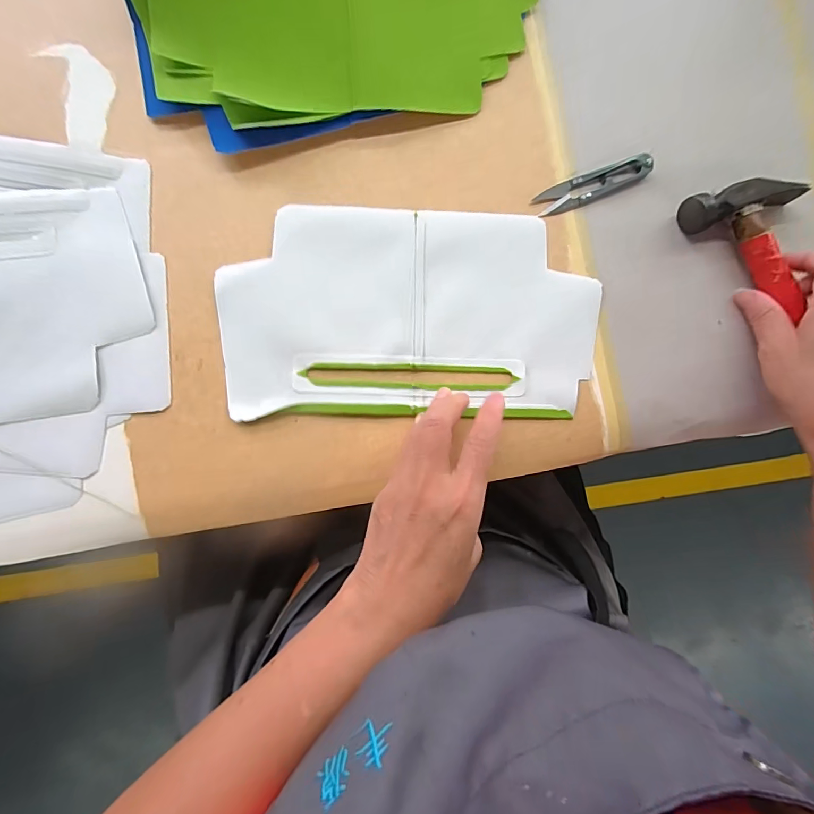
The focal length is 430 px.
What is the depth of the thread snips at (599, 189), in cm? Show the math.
Opposite edges: (533, 205), (653, 157)
Actual span ≈ 10.7 cm
Apparent span = sqrt((653 - 533)^2 + (205 - 157)^2) = 129 px
Distance from the camera = focal length * actual span / apparent span = 430 * 10.7 / 129 = 35.7 cm
